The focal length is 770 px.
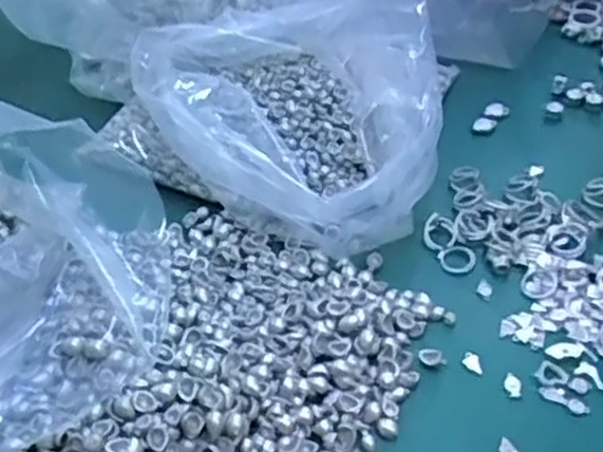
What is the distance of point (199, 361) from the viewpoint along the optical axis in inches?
15.75

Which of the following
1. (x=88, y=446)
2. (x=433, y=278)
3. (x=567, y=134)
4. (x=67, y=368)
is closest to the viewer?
(x=88, y=446)

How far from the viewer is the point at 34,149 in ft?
1.425

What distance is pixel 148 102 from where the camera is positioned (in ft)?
1.617

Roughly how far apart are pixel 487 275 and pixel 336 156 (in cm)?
12.1

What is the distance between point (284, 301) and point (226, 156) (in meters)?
0.100

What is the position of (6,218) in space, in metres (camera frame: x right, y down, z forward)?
(-0.174, -0.005, 0.449)

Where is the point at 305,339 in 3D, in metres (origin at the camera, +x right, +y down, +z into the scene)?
(0.002, 0.062, 0.425)

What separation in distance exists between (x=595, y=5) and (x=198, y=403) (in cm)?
44.8

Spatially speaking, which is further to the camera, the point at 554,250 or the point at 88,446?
the point at 554,250

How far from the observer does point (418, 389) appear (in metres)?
0.412

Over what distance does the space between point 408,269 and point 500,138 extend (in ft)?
0.445

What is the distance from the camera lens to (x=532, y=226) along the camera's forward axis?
0.478m

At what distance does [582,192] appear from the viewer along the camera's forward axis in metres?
0.491

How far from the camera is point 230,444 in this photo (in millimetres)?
378

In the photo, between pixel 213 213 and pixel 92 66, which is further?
pixel 92 66

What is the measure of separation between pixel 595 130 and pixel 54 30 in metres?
0.401

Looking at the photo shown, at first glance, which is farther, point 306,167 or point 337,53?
point 337,53

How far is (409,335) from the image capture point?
1.419 ft

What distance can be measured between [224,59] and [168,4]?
0.113 m

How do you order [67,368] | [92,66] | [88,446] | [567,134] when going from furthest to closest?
[92,66] > [567,134] > [67,368] > [88,446]

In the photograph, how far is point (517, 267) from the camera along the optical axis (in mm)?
462

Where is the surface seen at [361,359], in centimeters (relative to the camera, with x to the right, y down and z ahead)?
(3.2, 7.2, 41.8)
